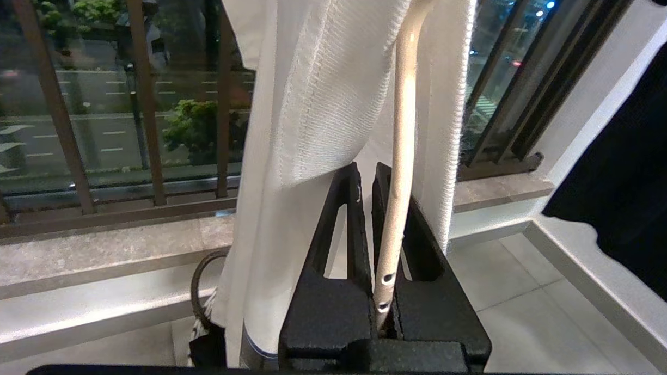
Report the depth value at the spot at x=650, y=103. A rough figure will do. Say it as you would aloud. fifty-four centimetres
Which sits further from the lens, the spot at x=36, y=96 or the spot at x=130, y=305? the spot at x=130, y=305
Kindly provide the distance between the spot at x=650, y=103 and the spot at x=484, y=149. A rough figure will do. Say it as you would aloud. sixty-two centimetres
